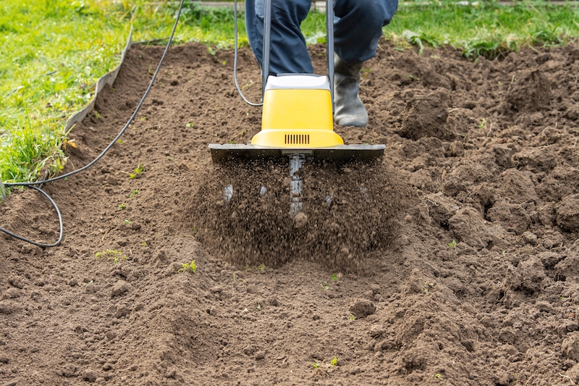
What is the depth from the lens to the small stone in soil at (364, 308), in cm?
271.3
